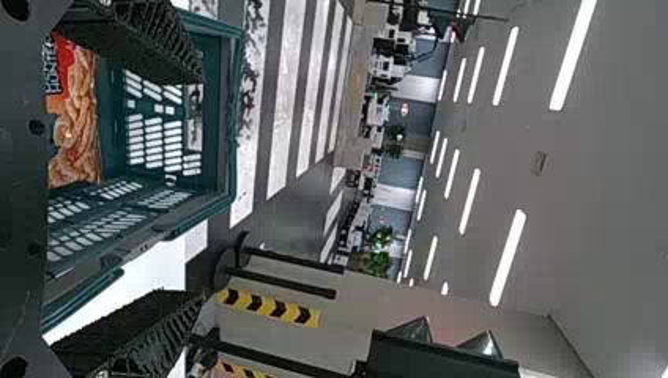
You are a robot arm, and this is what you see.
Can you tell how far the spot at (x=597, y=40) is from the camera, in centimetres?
306.9

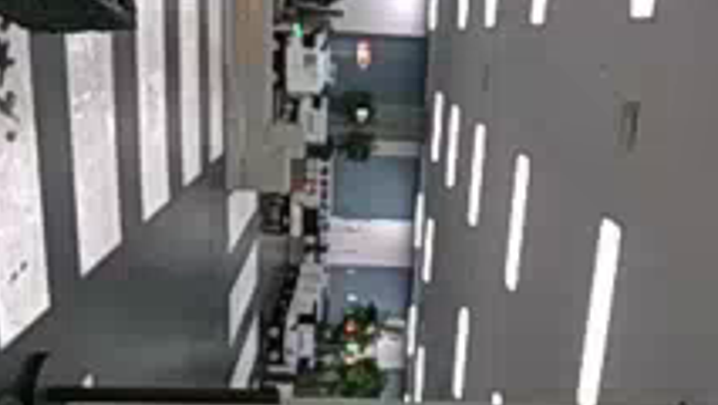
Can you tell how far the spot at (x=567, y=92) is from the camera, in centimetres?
538.7

